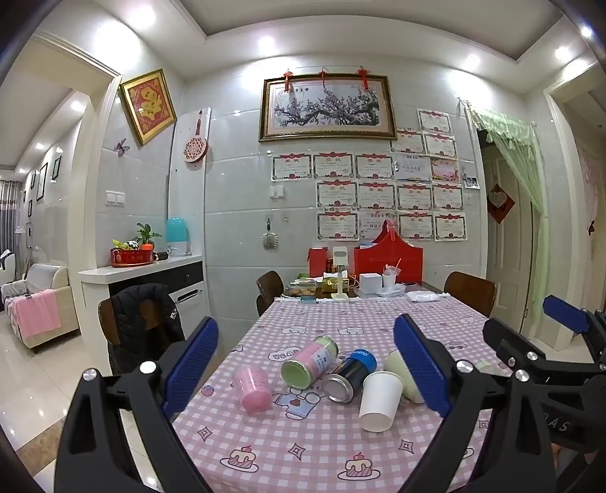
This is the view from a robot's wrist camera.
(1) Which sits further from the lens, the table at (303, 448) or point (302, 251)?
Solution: Point (302, 251)
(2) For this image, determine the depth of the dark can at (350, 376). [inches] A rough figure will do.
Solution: 14 in
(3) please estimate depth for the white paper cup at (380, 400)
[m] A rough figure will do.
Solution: 0.29 m
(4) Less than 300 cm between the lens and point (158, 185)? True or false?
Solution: True
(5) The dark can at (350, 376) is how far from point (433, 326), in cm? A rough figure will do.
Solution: 45 cm
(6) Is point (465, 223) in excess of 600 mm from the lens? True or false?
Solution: True
